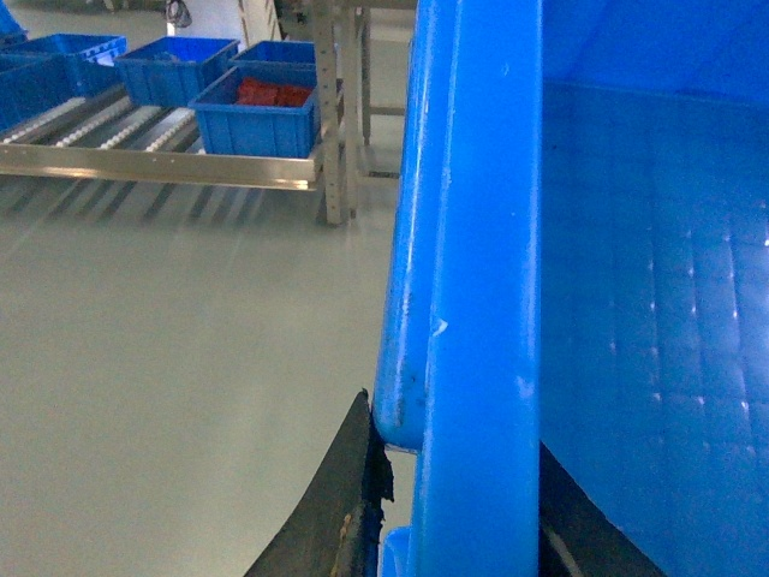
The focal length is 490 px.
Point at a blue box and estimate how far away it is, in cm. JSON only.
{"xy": [233, 129], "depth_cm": 139.7}
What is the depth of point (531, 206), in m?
0.071
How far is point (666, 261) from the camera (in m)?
0.243
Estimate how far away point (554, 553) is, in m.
0.067
